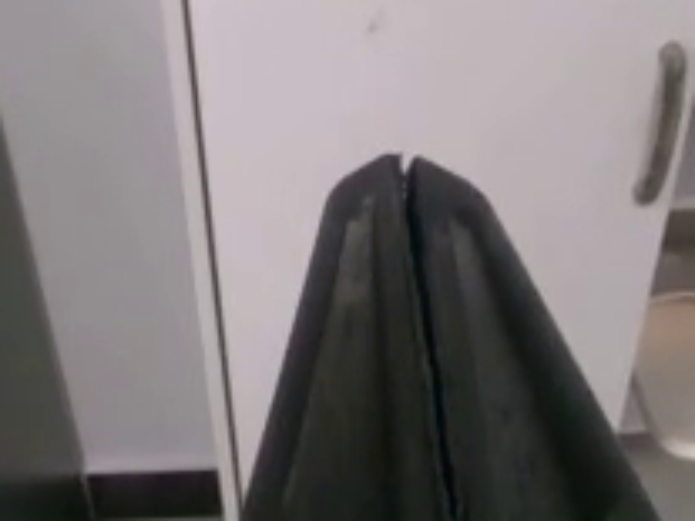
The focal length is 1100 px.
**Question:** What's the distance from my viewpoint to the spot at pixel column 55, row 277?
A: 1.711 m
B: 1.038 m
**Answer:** B

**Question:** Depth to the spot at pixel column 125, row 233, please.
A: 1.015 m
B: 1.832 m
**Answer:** A

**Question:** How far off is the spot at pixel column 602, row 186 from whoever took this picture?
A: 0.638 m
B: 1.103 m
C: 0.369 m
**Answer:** A

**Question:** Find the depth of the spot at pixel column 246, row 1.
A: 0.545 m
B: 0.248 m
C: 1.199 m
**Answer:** A

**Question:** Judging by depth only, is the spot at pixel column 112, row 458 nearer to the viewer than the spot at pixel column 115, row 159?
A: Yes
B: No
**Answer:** B

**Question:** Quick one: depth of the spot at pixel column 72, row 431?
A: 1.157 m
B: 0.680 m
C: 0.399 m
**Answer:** A

